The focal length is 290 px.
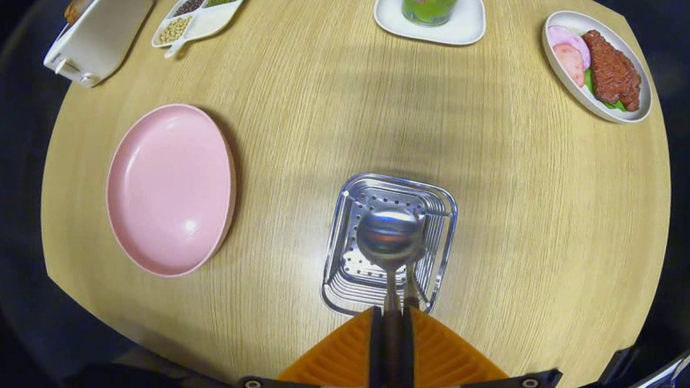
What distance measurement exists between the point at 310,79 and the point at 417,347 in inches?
11.54

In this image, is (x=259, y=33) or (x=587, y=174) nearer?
(x=587, y=174)

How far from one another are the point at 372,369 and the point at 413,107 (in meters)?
0.260

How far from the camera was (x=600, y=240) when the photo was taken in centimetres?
22.6

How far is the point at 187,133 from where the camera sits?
0.291m

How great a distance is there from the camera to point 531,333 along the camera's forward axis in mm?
230

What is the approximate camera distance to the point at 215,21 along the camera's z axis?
0.989 ft

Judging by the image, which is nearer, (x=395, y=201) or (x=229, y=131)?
(x=395, y=201)

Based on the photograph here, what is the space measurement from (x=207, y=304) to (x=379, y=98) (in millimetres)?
321

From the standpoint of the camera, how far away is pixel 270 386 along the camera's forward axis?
6.6 cm

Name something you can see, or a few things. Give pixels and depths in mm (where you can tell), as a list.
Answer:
- metal spoon (391,236)
- white coaster (466,25): 266 mm
- pink plate (171,189): 293 mm
- wire cutlery holder (351,280)
- white toaster (98,32)

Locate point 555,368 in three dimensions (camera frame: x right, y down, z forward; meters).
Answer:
(0.241, 0.251, 0.218)

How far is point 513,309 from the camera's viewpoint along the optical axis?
0.775 ft

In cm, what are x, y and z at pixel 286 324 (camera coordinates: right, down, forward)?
(-6.7, 15.5, 27.3)

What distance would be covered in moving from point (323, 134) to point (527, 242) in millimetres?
237

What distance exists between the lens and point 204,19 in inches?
11.97

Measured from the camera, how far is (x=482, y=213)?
25.1 centimetres
